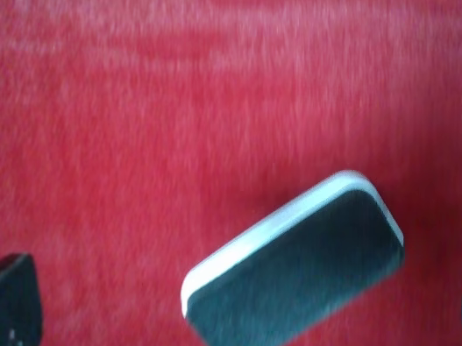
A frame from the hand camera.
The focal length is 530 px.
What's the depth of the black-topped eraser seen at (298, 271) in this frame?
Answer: About 11.6 inches.
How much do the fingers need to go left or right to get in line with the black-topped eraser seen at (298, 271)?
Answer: 1.1 inches right.
